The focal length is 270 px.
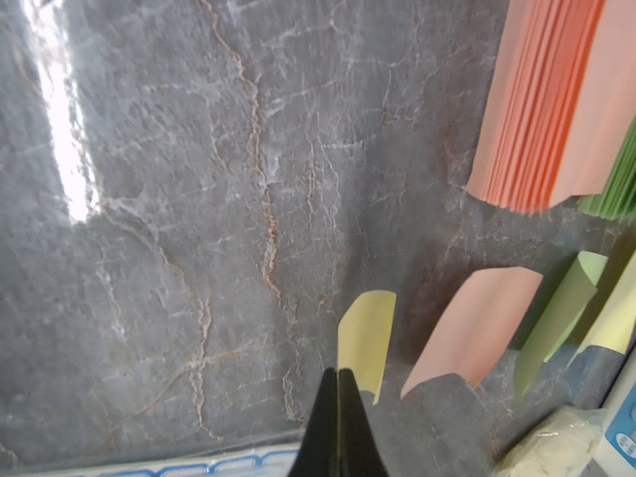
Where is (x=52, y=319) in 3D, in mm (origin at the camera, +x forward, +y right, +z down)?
(99, -91, 26)

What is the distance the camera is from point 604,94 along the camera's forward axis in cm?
11.0

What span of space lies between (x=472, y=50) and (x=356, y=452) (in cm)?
13.0

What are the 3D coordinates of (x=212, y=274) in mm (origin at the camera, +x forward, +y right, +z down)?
(108, -41, 13)

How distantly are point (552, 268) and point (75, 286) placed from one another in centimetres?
24.6

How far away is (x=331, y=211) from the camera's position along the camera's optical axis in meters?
0.110

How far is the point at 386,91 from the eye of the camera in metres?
0.097

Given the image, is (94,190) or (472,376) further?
(472,376)

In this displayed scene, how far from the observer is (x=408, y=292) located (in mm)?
140

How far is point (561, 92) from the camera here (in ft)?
0.317

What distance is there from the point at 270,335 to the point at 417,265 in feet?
0.257

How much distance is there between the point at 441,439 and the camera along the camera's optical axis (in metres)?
0.216

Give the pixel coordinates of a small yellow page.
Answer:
(366, 335)

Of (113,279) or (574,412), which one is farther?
(574,412)

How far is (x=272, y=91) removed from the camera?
0.288 feet

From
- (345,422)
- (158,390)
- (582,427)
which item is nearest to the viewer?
(345,422)

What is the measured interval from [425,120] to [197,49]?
0.272ft

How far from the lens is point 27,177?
0.082 m
